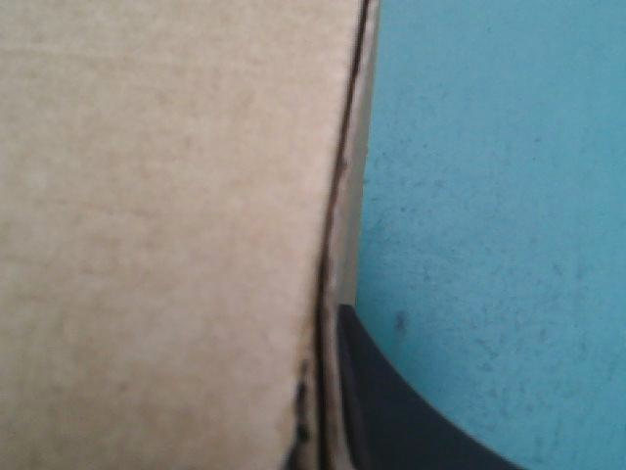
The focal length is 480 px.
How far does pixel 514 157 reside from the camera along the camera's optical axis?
25.6cm

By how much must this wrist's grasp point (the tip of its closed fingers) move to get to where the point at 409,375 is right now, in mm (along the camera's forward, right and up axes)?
(119, 47, -49)

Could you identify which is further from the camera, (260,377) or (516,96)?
(516,96)

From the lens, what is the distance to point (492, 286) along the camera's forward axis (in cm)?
24.5

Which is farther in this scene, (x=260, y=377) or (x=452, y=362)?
(x=452, y=362)

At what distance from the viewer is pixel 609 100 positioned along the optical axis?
0.839ft

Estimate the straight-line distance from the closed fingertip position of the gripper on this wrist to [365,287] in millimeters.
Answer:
133

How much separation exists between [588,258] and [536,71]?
4.03 inches

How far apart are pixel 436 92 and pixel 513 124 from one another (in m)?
0.044

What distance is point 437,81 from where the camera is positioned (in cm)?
26.9

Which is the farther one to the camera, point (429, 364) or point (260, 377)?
point (429, 364)

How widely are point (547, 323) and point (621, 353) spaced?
0.116 ft

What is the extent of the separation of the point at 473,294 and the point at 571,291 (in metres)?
0.046

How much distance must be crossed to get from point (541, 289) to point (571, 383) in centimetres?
4.5

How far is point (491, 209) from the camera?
25.2cm

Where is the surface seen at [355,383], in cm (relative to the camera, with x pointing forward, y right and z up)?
(8.3, 0.7, -2.9)

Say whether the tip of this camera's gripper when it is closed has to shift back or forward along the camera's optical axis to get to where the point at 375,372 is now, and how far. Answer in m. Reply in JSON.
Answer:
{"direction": "back", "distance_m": 0.035}

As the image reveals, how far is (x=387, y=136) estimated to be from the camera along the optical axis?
10.47 inches

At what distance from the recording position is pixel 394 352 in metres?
0.244

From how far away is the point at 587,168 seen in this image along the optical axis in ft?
0.821

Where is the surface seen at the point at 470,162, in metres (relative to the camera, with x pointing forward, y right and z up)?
(0.258, 0.085, 0.027)

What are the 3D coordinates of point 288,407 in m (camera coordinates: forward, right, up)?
(0.074, -0.004, -0.030)

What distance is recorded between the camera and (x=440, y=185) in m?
0.257

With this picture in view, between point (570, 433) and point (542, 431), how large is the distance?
13 millimetres

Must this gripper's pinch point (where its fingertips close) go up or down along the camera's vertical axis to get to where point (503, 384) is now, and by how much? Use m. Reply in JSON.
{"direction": "down", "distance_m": 0.051}
